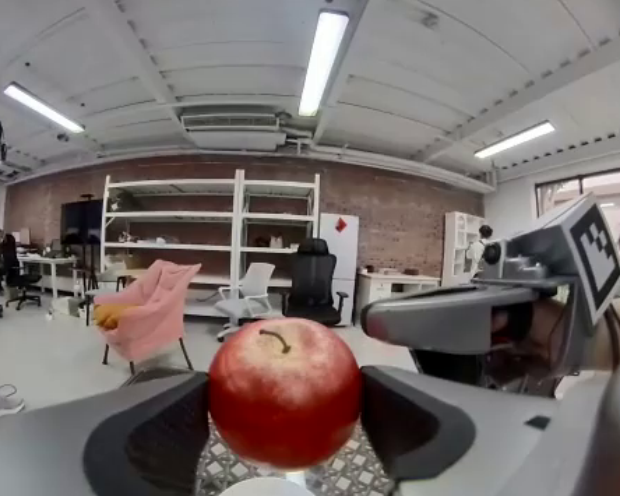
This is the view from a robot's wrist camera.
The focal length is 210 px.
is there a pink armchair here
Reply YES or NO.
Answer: YES.
